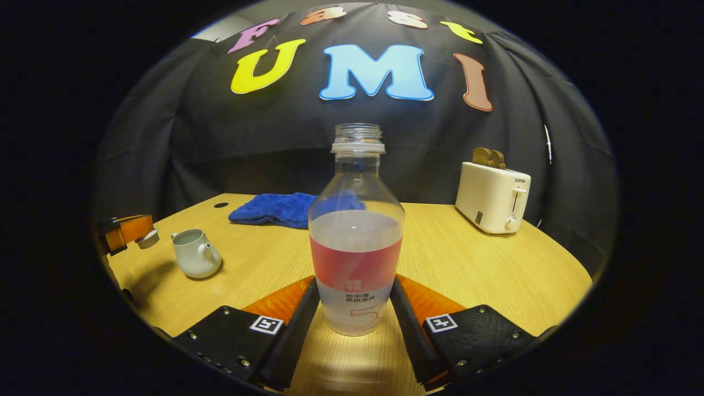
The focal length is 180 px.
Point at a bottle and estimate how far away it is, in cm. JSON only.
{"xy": [355, 212], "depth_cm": 8.8}
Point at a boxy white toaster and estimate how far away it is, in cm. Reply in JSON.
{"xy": [492, 193], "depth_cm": 28.6}
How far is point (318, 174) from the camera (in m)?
0.550
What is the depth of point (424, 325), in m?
0.064
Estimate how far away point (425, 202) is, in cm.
54.8
